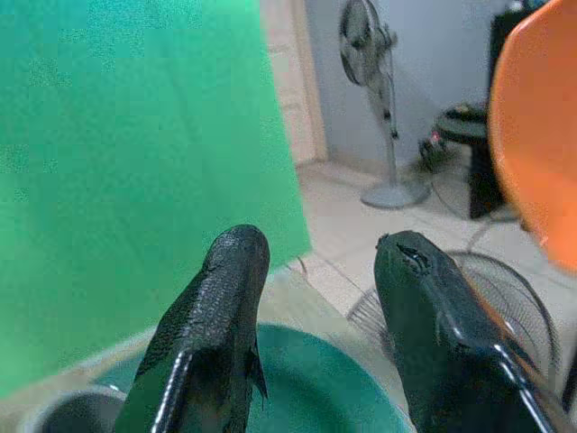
Prompt: From this vantage point, how far off is the spot at (38,253)? Use m. Just the number.
Response: 0.292

Prompt: Can you tell how far the spot at (255,368) is from the camera? Use m. Just the number.
Response: 0.079

Prompt: From the camera's point of view, which is nearer: the spot at (405,277) or the spot at (151,249)?
Response: spot at (405,277)

Prompt: Is the gap between the camera and the spot at (235,71) smaller than 0.7 m? Write 1 for yes and 0 for no.
Response: 1

Prompt: What is the true 3D distance from the spot at (255,368) to the spot at (235,71)? Use m. Just the number.
Response: 0.291

Prompt: Check which of the spot at (183,310) and the spot at (39,254) is farther from the camera.
Response: spot at (39,254)

